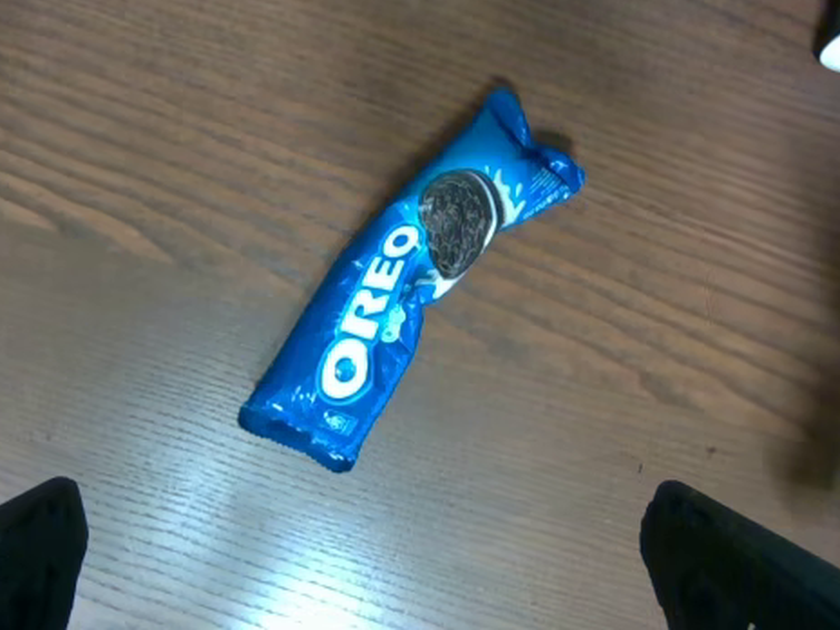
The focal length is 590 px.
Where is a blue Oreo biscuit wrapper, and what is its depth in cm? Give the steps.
Pixel: (495, 178)
Edge pixels: (279, 442), (531, 134)
Size in pixels = √((531 - 279)² + (442 - 134)²) = 398 px
Physical size ≈ 18.8 cm
Depth = focal length × physical size / size in pixels = 590 × 18.8 / 398 = 27.9 cm
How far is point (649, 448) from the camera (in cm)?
30.2
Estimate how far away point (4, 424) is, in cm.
29.6
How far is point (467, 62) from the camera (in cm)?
28.8
